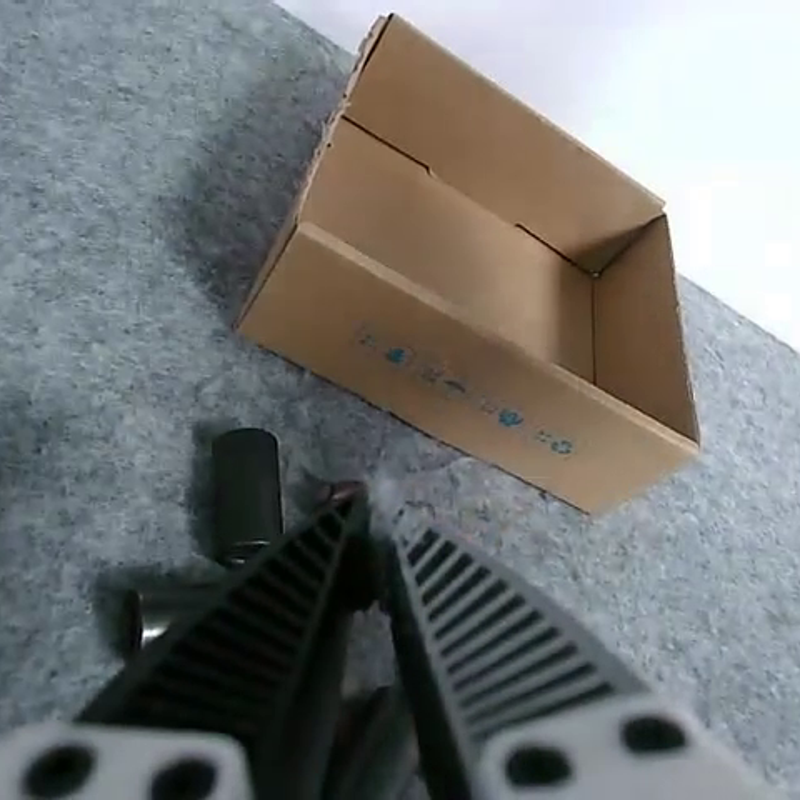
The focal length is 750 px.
The breadth of the cardboard carton is about 16.9 cm.
Looking through the camera, the cardboard carton is about 32.7 cm away.
